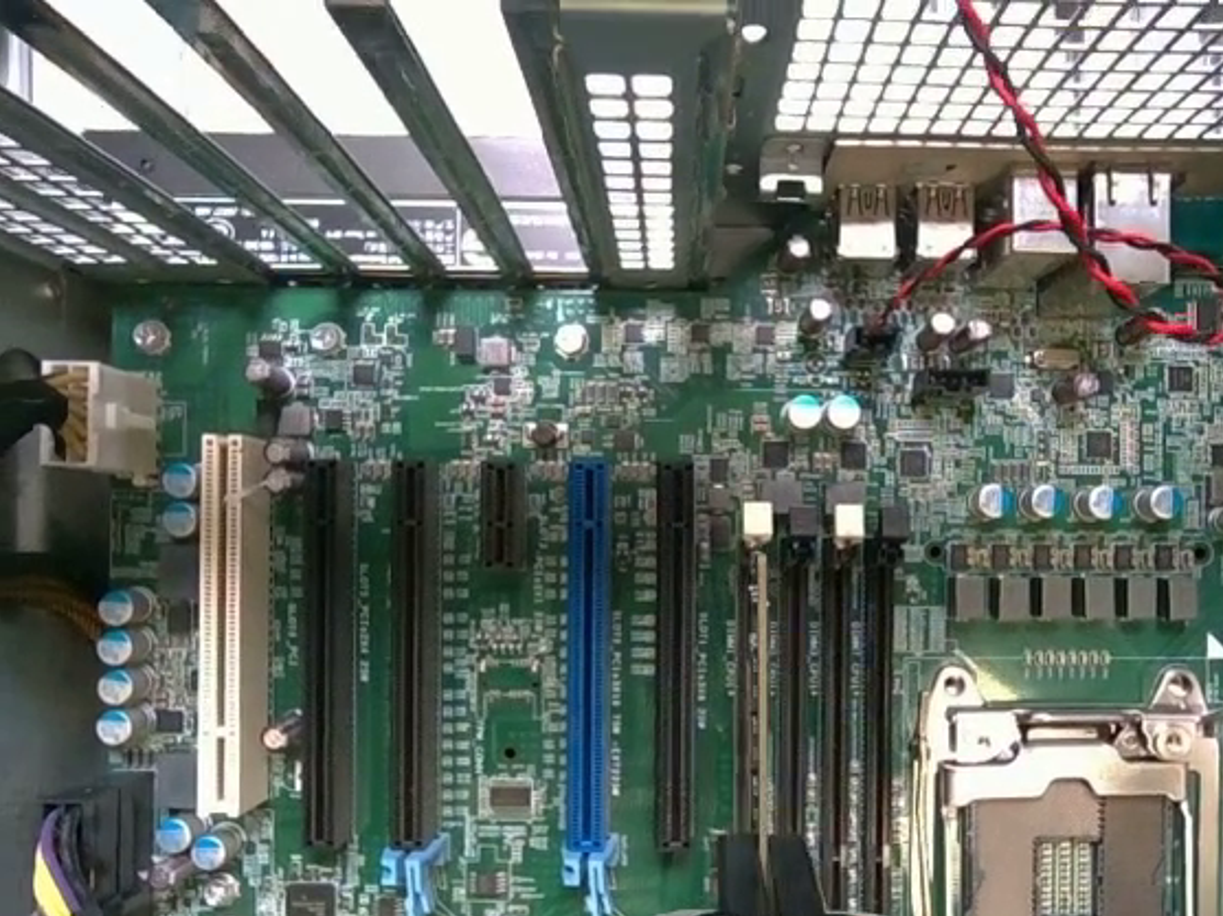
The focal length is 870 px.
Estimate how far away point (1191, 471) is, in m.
0.214
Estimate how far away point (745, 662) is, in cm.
21.0
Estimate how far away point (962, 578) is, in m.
0.207
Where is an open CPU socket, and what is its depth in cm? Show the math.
Location: (1074, 846)
Opposite edges: (925, 836), (1219, 836)
Size in the image = 1219 - 925 = 294 px
True size ~ 7.4 cm
Distance = focal length * true size / size in the image = 870 * 7.4 / 294 = 21.9 cm
